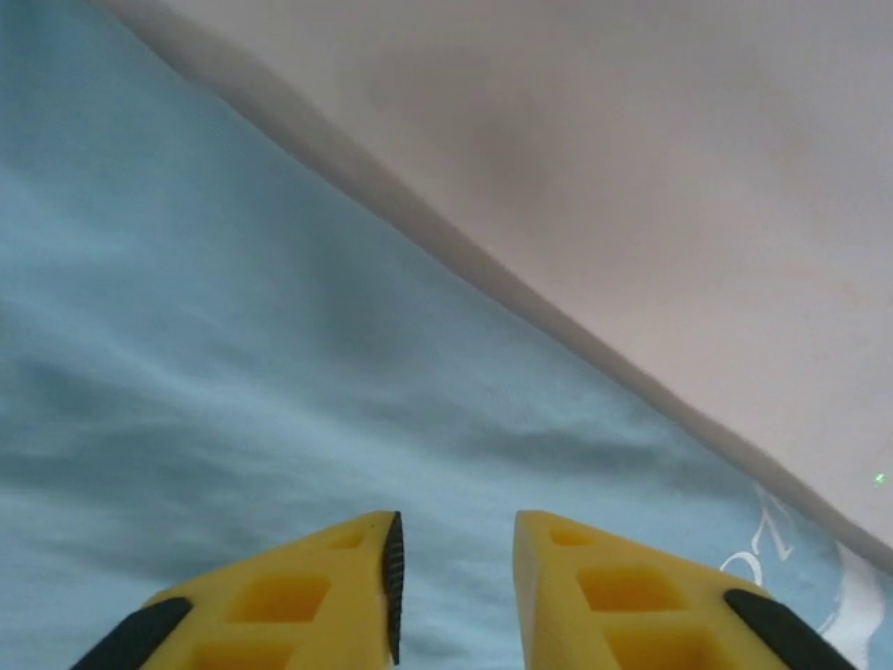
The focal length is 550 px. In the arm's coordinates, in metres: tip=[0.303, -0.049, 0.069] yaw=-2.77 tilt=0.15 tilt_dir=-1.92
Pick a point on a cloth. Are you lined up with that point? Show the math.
Cloth: at (240, 369)
Going straight down, the gripper lands at: (436, 407)
Error right in the image ~ -0.047 m
Error up in the image ~ 0.013 m
Image right, in the arm's axes = (cos(yaw), sin(yaw)) = (cos(-2.77), sin(-2.77)) = (-0.932, -0.363)
Image up, in the arm's axes = (-sin(yaw), cos(yaw)) = (0.363, -0.932)
Move = error right * image right + error up * image up = -0.047 * (-0.932, -0.363) + 0.013 * (0.363, -0.932) = (0.049, 0.005) m
New position = tip + move = (0.303, -0.049) + (0.049, 0.005) = (0.352, -0.044) m
Distance to move = sqrt(0.049**2 + 0.005**2) = 0.049 m
Lined up (within 0.02 m)? 0.049 >= 0.02, so no
